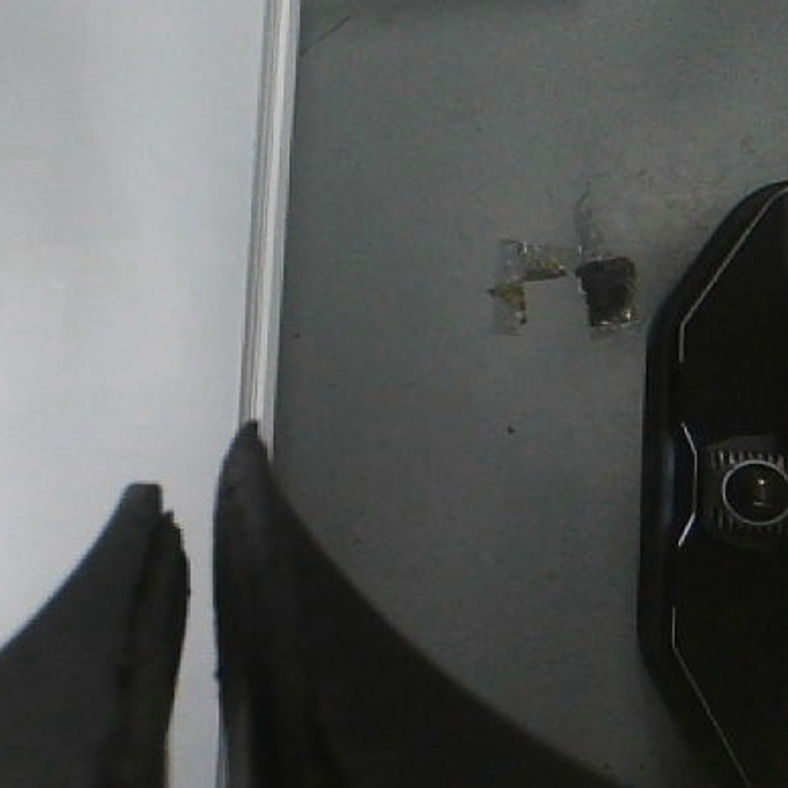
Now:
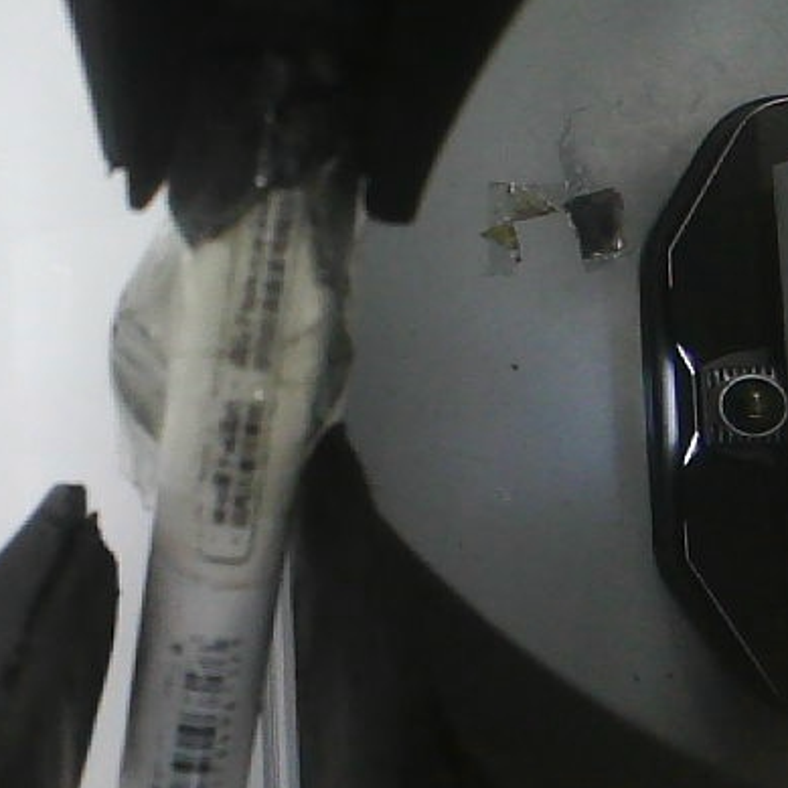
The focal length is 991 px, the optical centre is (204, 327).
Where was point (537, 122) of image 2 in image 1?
[555, 183]
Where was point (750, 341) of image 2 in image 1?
[759, 425]
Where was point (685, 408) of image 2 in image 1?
[684, 487]
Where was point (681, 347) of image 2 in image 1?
[685, 425]
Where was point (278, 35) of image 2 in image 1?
moved
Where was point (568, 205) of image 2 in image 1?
[579, 270]
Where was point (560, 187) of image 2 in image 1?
[572, 251]
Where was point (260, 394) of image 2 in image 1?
moved
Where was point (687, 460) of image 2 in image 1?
[682, 542]
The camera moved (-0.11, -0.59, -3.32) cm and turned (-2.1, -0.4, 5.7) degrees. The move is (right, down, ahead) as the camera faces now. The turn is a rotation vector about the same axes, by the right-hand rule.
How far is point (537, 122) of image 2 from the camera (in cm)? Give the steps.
Same point in image 1: (555, 183)
Lens distortion: small
Without the rotation = (555, 183) rotated by (2.1, 0.4, -5.7) degrees = (547, 110)
Shift in y = 110 − 122 = -12 px
Pixels from centre = 110 − 327 = -217 px
Depth = (focal length × move down − pixels from centre × move ahead) ÷ shift = (991 × (-0.59) − (-217) × (-3.32)) ÷ (-12) = (-584.69 − 720.44) ÷ (-12) = -1305.13 ÷ (-12) = 108.8 cm
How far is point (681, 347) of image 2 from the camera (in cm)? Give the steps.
Same point in image 1: (685, 425)
Lens distortion: small
Without the rotation = (685, 425) rotated by (2.1, 0.4, -5.7) degrees = (698, 340)
Shift in x = 698 − 681 = 17 px
Pixels from centre = 698 − 204 = 494 px
Depth = (focal length × move right − pixels from centre × move ahead) ÷ shift = (991 × (-0.11) − 494 × (-3.32)) ÷ 17 = (-109.01 − (-1640.08)) ÷ 17 = 1531.07 ÷ 17 = 90.1 cm
